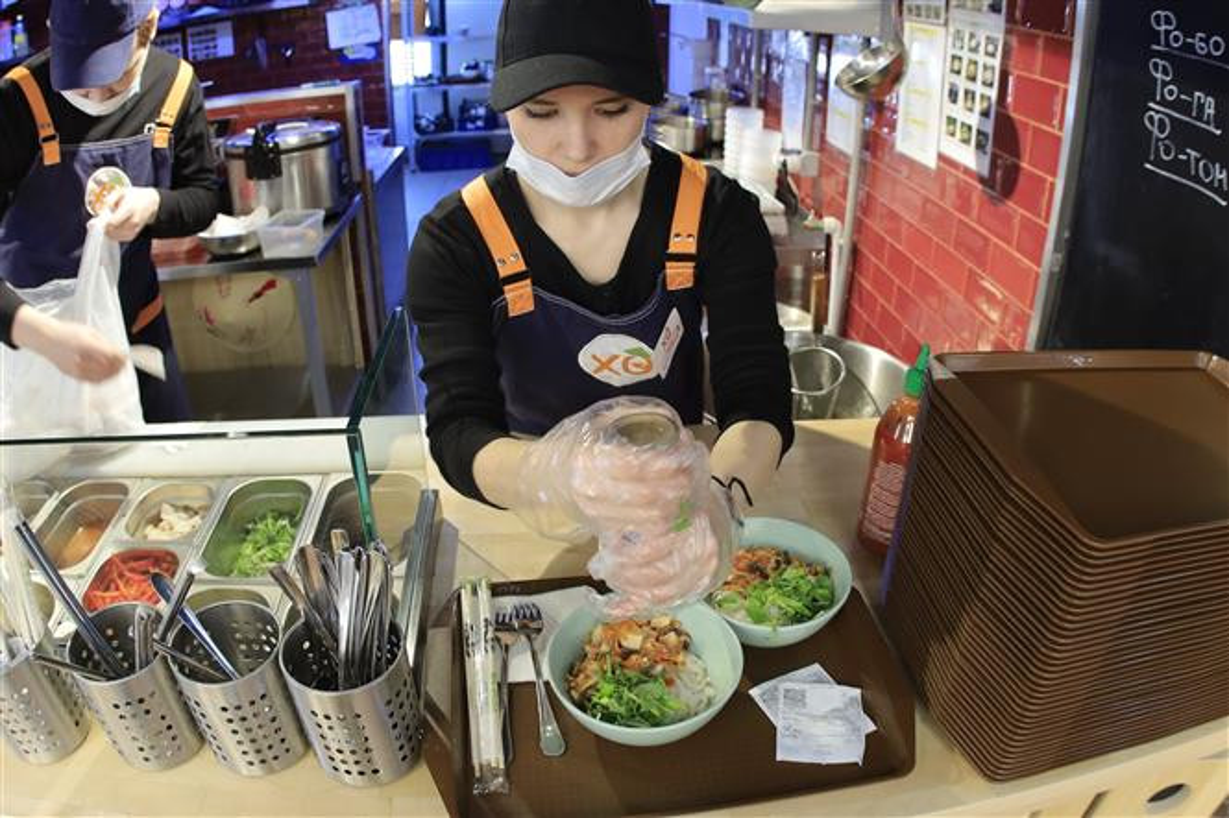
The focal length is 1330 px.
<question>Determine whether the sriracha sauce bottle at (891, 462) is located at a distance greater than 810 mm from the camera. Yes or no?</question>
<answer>Yes</answer>
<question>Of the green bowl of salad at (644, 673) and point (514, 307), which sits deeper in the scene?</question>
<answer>Point (514, 307)</answer>
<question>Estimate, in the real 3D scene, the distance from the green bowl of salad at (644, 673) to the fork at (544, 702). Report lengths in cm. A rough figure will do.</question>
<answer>10 cm</answer>
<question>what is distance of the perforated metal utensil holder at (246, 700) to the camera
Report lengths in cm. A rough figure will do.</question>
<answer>114 cm</answer>
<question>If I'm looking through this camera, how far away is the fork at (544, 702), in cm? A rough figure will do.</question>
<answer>122 cm</answer>
